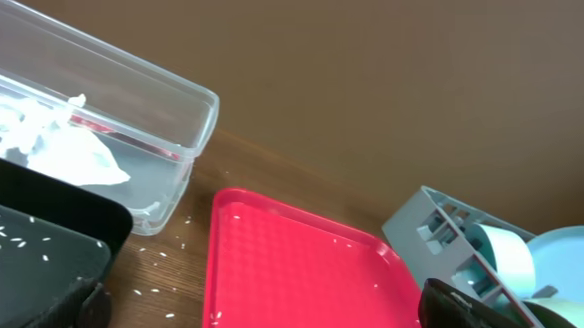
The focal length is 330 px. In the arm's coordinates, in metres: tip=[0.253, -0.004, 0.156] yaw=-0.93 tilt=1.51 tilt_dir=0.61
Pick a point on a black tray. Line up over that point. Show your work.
Black tray: at (44, 252)
Going straight down, the gripper lands: below the picture
Error right in the picture ≈ -0.112 m
Error up in the picture ≈ 0.128 m
Picture right, in the arm's axes = (cos(yaw), sin(yaw)) = (cos(-0.93), sin(-0.93)) = (0.598, -0.802)
Picture up, in the arm's axes = (-sin(yaw), cos(yaw)) = (0.802, 0.598)
Move = error right · picture right + error up · picture up = -0.112 · (0.598, -0.802) + 0.128 · (0.802, 0.598) = (0.036, 0.166) m
New position = tip + move = (0.253, -0.004) + (0.036, 0.166) = (0.289, 0.162) m
Length of the move = √(0.036² + 0.166²) = 0.170 m
Lined up before the move (within 0.02 m)? 0.170 ≥ 0.02, so no
